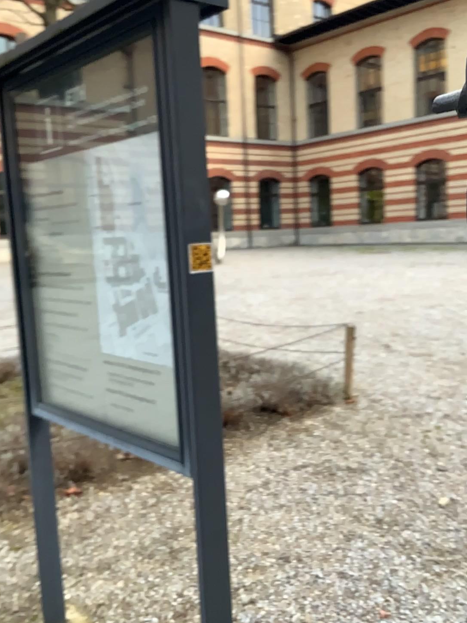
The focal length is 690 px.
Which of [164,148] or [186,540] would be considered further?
[186,540]

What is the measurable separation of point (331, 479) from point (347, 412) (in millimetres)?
1201

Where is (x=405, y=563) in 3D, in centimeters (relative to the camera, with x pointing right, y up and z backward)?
(71, -104, -283)

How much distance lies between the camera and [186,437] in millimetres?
1699

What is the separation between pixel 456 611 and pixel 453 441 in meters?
1.81

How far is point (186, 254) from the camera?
1607 mm

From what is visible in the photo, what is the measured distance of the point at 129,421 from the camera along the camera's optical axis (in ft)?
6.42

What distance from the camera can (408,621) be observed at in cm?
245

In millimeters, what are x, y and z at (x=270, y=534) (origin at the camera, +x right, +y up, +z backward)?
(171, -1027, -3178)

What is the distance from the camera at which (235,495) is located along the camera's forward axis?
3673 millimetres

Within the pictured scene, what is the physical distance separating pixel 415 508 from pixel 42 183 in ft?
7.56

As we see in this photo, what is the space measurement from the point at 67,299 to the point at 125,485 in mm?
1878

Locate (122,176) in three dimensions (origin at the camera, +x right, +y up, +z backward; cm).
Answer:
(-29, 36, -185)

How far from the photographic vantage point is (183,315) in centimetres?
165

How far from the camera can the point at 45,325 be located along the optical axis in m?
2.33

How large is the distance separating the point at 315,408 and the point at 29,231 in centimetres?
305

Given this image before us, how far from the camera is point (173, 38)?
5.06ft

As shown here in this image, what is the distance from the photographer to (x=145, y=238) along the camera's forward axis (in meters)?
1.79

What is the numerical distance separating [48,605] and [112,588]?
306mm
